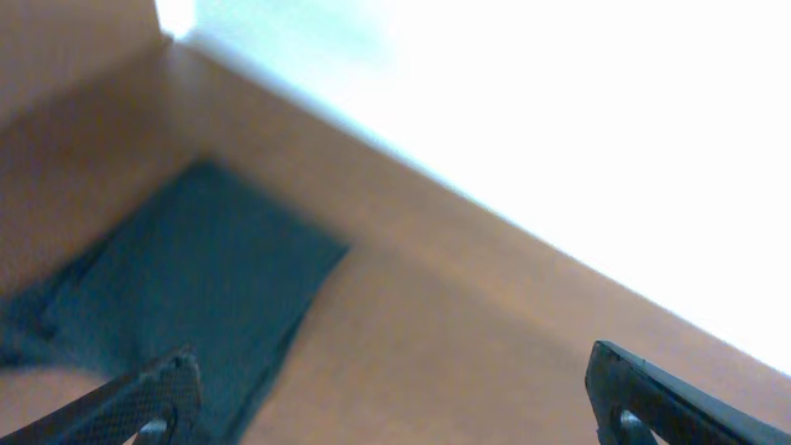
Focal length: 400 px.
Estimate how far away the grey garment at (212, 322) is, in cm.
40.2
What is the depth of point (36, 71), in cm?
46.3
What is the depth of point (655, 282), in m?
0.559
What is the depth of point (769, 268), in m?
0.477
